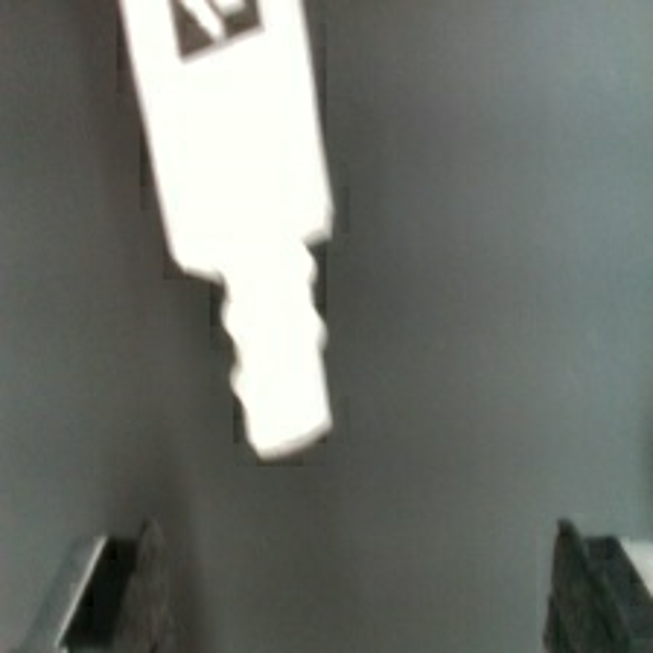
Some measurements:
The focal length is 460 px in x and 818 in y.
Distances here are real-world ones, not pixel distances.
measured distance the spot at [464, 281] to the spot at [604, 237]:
4.6 cm
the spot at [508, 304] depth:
15.0 cm
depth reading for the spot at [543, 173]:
14.5 cm
